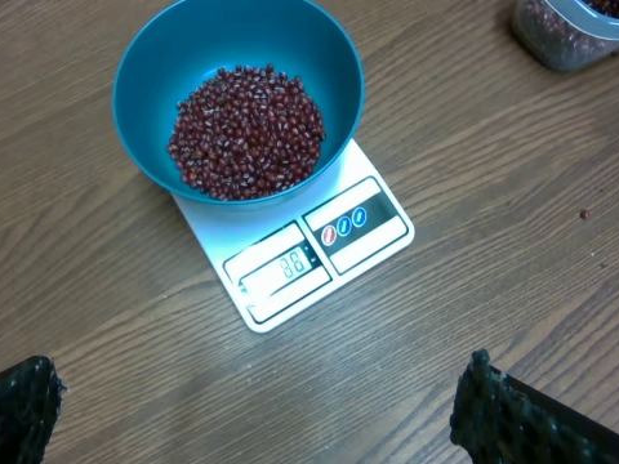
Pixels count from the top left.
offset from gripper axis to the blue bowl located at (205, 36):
Left: 4 cm; up: 7 cm
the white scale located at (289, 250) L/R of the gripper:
Right
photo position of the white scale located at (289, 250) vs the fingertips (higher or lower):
Higher
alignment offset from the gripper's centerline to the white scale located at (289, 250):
Right: 2 cm; down: 8 cm
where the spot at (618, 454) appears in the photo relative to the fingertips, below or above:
Below
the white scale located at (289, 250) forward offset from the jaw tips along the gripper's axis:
22 cm
